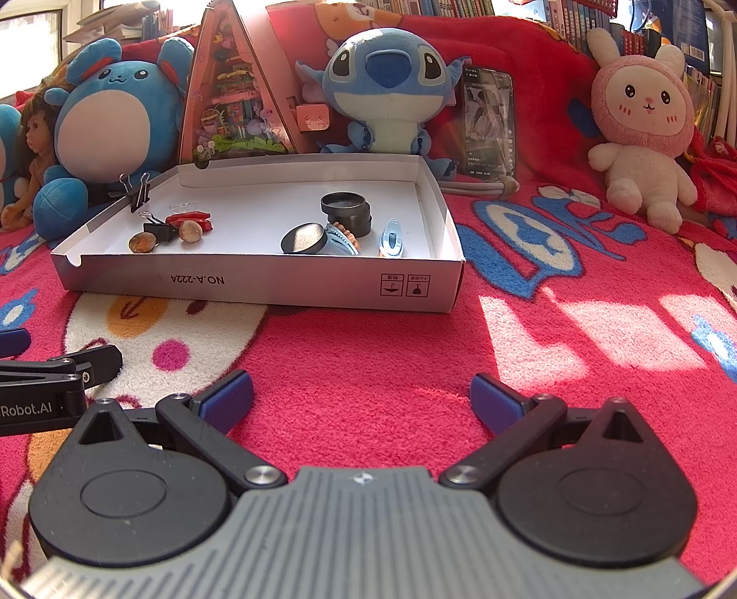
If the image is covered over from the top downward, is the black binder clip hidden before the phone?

no

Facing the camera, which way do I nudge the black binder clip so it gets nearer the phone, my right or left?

left

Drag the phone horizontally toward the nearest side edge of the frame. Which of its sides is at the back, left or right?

left

